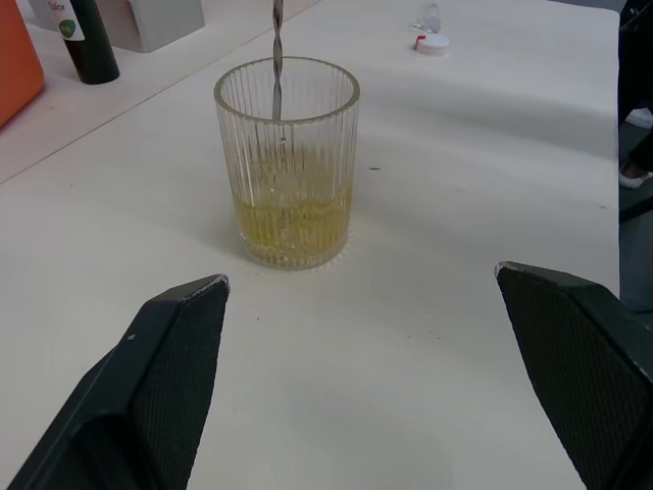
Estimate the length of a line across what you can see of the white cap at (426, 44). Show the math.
Actual size: about 3.6 cm
Edges: (414, 44), (448, 44)
Apparent size = 448 - 414 = 34 px
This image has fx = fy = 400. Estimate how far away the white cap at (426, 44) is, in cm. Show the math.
Depth = focal length * actual size / apparent size = 400 * 3.6 / 34 = 42.4 cm
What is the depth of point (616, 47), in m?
0.465
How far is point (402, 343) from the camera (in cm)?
19.7
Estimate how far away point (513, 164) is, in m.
0.303
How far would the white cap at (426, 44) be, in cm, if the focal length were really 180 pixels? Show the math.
Depth = focal length * actual size / apparent size = 180 * 3.6 / 34 = 19.1 cm
